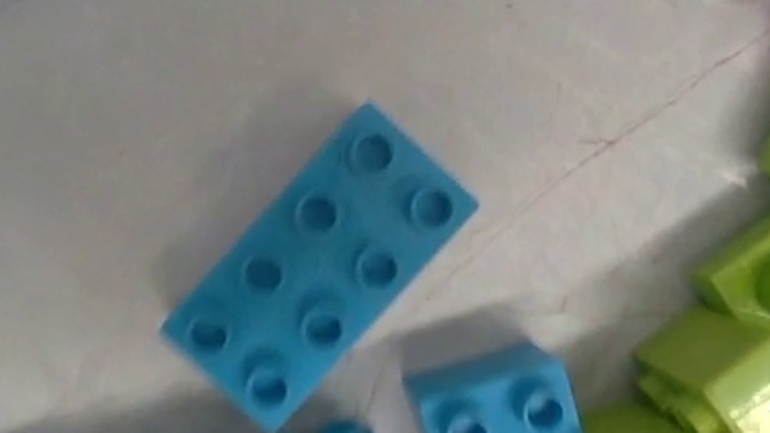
Does the light blue two-by-four brick near 319,267 surpass 7 cm in width?
A) Yes
B) No
-> B
